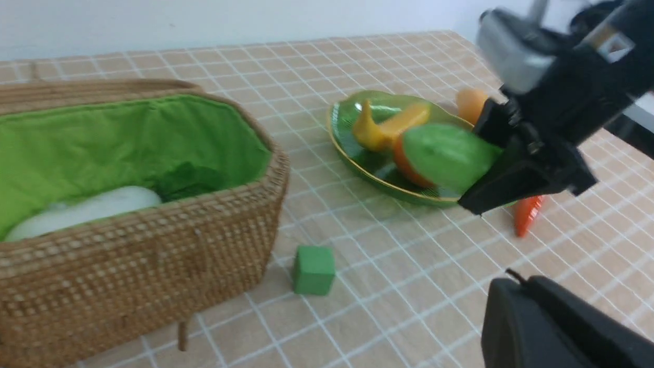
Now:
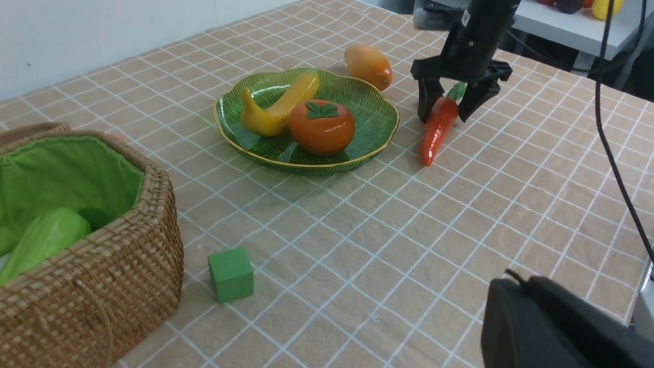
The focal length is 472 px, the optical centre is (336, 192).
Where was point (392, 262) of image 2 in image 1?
[466, 312]
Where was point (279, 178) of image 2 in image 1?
[372, 193]
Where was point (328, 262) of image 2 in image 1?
[403, 290]
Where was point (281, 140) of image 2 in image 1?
[379, 158]
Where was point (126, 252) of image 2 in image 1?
[241, 217]
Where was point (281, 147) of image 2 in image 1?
[378, 165]
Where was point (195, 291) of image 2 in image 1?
[277, 274]
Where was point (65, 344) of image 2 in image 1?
[165, 282]
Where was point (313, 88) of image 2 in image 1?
[422, 118]
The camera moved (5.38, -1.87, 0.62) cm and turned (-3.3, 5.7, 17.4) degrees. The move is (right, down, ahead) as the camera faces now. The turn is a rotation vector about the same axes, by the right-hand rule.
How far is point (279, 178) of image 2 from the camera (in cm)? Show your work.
Same point in image 1: (372, 193)
Lens distortion: small
Without the rotation = (372, 193) rotated by (3.3, -5.7, -17.4) degrees = (320, 162)
Disparity in x = 320 - 279 = 41 px
Pixels from centre = 320 - 336 = -16 px
Depth = (focal length * move right - pixels from centre * move ahead) / disparity = (472 * 5.38 - (-16) * 0.62) / 41 = (2539.36 - (-9.92)) / 41 = 2549.28 / 41 = 62.2 cm
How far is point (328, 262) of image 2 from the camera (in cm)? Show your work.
Same point in image 1: (403, 290)
Lens distortion: small
Without the rotation = (403, 290) rotated by (3.3, -5.7, -17.4) degrees = (377, 244)
Disparity in x = 377 - 328 = 49 px
Pixels from centre = 377 - 336 = 41 px
Depth = (focal length * move right - pixels from centre * move ahead) / disparity = (472 * 5.38 - 41 * 0.62) / 49 = (2539.36 - 25.42) / 49 = 2513.94 / 49 = 51.3 cm
